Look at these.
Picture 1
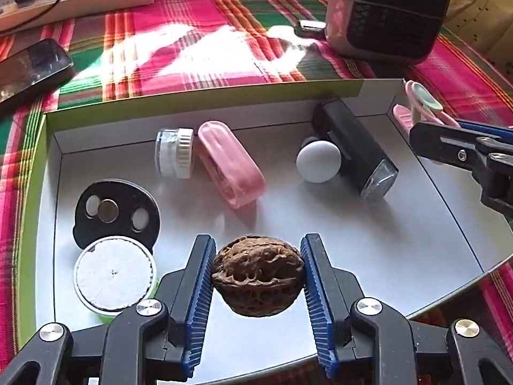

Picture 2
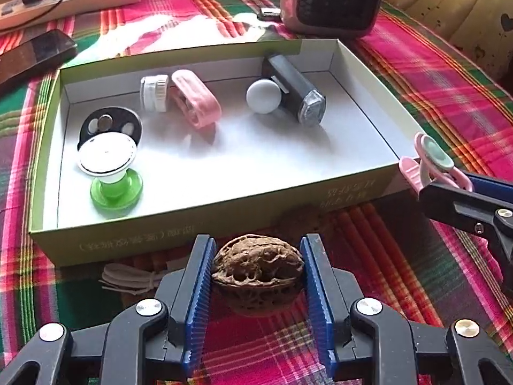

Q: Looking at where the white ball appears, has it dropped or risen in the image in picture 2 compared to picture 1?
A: risen
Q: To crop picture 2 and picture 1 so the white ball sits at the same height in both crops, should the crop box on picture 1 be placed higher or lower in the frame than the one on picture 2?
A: lower
